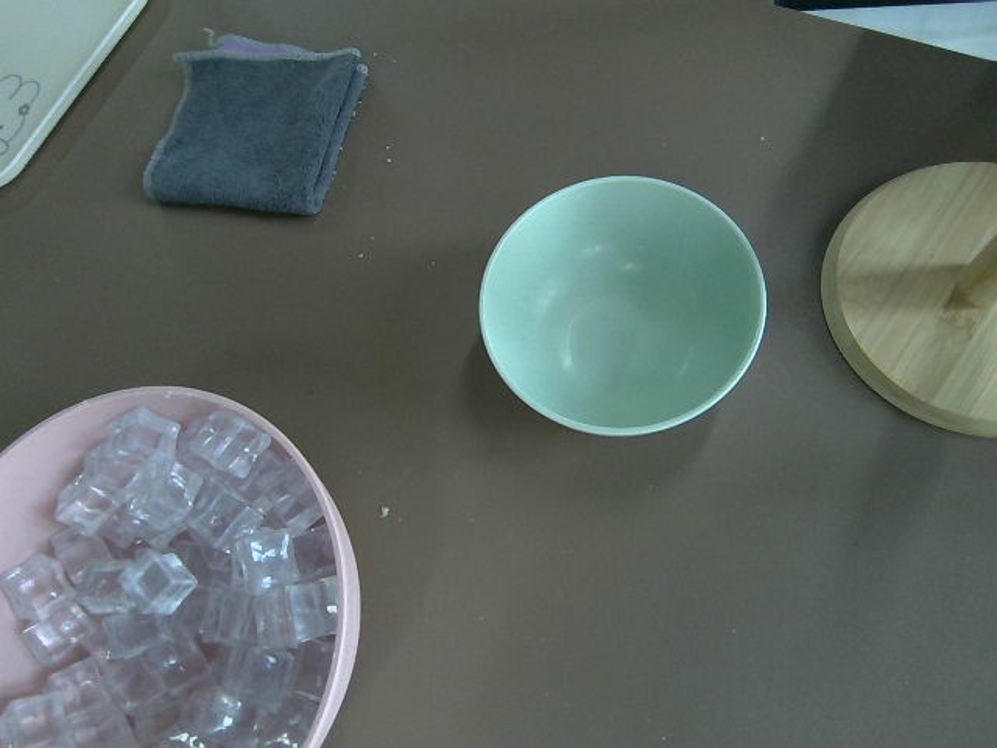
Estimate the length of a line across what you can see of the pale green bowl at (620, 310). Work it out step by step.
True size ≈ 13.3 cm
Edges: (480, 305), (764, 305)
Size in the image = 764 − 480 = 284 px
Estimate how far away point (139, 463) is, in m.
0.333
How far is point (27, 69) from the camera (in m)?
0.539
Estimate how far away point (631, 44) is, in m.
0.460
